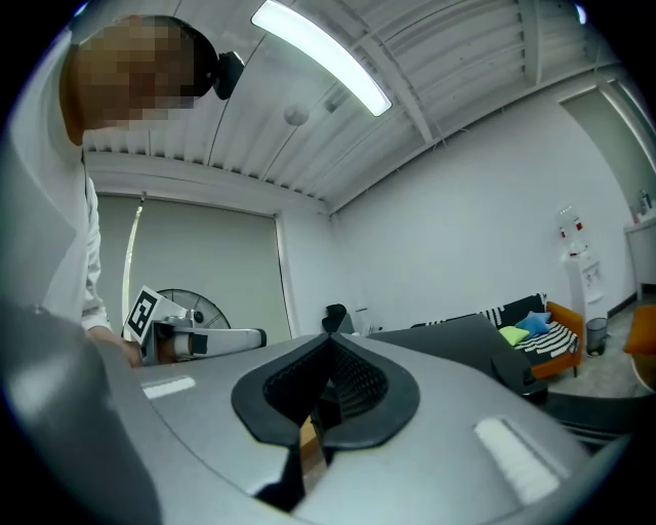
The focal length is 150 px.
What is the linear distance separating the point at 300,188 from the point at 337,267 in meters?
1.330

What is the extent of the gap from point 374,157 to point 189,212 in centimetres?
249.3

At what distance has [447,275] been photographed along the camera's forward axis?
58.95 inches

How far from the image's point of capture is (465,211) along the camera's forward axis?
133.1 cm

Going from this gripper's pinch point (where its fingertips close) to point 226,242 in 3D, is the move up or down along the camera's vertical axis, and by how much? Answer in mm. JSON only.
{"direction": "up", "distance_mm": 290}

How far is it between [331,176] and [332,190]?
29.4 cm

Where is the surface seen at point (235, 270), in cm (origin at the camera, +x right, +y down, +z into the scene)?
(-110.5, 9.4, 164.0)

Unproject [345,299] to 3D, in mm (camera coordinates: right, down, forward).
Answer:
(232, 559, 2245)

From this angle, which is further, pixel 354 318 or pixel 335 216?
pixel 335 216

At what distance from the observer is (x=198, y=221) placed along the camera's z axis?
59.07 inches

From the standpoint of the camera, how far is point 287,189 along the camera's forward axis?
214.5 centimetres

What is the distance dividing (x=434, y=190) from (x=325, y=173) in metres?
1.441

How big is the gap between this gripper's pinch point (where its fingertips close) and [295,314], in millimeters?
1737

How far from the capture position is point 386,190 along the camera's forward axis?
2.070m

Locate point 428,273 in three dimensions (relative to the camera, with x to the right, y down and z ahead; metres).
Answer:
(1.170, 0.133, 1.658)

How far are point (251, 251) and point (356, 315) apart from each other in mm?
1685

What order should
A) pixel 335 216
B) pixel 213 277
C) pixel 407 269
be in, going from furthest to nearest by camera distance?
1. pixel 335 216
2. pixel 407 269
3. pixel 213 277

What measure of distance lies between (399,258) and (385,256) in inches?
7.78

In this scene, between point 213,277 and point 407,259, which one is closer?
point 213,277

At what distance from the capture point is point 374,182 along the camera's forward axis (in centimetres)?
207.5

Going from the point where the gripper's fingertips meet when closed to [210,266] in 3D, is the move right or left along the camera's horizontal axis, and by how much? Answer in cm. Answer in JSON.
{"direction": "left", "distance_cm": 132.2}

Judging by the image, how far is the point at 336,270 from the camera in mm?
2340

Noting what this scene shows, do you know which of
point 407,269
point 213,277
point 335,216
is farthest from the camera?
point 335,216

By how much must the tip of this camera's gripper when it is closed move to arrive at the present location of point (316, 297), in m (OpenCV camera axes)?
(-0.171, 0.402, 1.829)

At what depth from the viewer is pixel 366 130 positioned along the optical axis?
1.437 metres

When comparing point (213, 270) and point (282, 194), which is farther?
point (282, 194)

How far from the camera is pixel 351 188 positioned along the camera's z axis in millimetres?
2326
